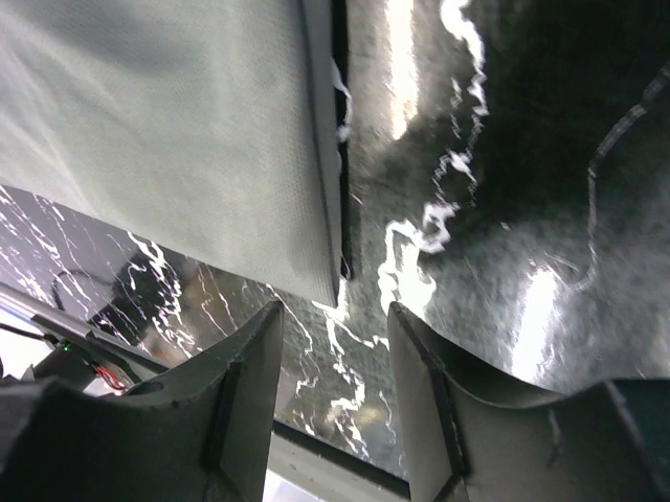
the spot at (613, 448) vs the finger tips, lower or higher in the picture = lower
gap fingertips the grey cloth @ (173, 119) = 90 mm
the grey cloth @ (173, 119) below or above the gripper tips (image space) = above
